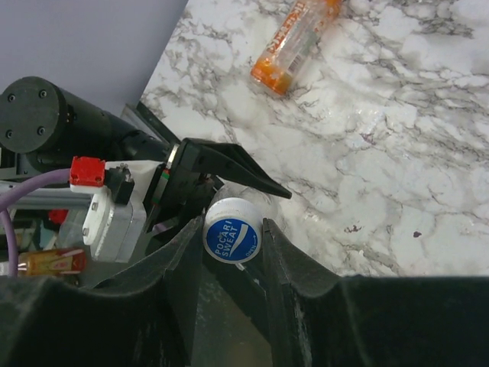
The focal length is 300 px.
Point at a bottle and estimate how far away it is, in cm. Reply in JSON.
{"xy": [276, 69], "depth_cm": 46.7}
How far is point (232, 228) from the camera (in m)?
0.135
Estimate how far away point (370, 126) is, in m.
0.434
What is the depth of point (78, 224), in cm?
84.4
